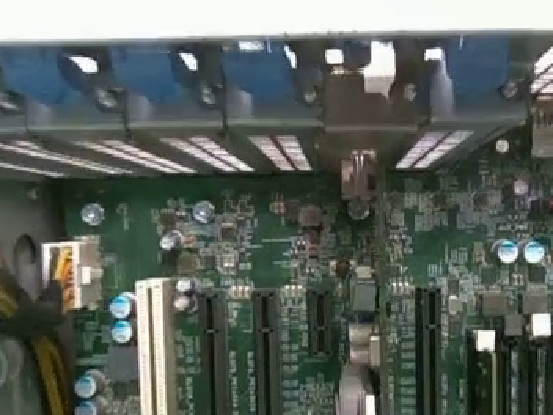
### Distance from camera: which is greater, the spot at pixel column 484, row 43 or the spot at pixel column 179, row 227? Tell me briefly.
The spot at pixel column 179, row 227, by depth.

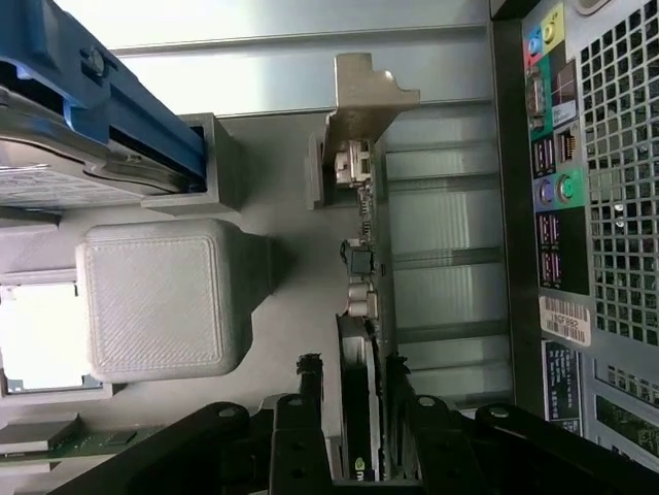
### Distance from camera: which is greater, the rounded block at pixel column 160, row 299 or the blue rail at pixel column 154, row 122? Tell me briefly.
The blue rail, by depth.

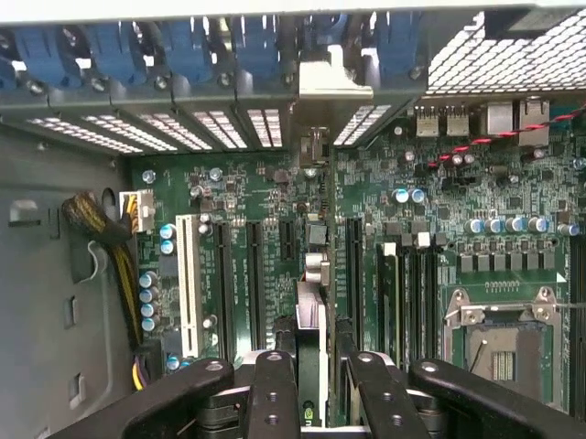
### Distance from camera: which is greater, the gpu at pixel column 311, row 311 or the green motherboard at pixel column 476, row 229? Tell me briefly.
The green motherboard, by depth.

